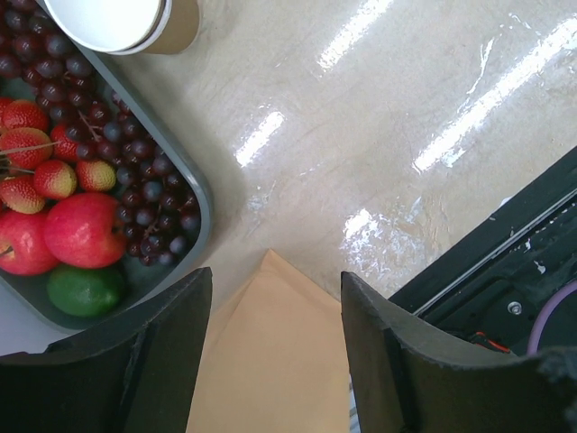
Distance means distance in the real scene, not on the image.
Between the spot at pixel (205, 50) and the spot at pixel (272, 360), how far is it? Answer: 28.7 centimetres
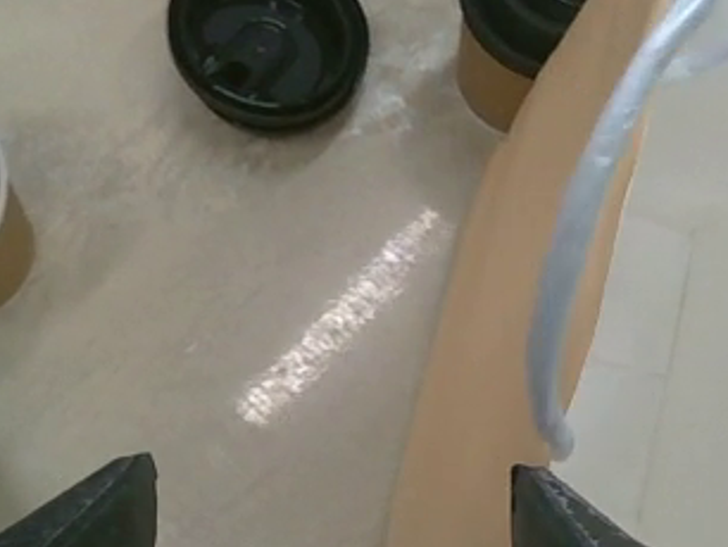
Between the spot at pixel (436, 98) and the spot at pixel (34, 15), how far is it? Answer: 20.3 centimetres
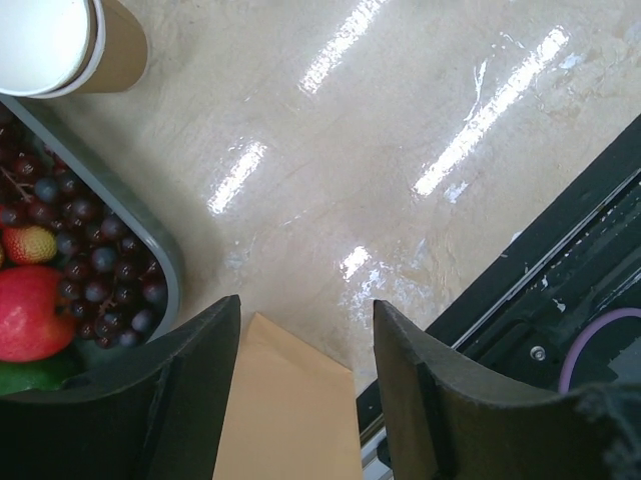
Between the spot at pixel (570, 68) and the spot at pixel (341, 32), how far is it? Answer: 18.2 centimetres
